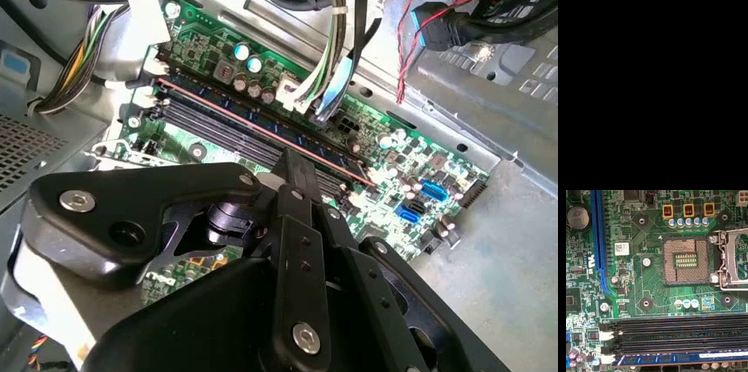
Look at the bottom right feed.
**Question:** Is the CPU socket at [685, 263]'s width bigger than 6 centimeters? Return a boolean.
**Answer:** false

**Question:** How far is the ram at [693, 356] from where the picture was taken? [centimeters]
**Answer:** approximately 21.8 centimeters

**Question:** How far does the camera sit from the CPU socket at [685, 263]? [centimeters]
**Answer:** approximately 23.2 centimeters

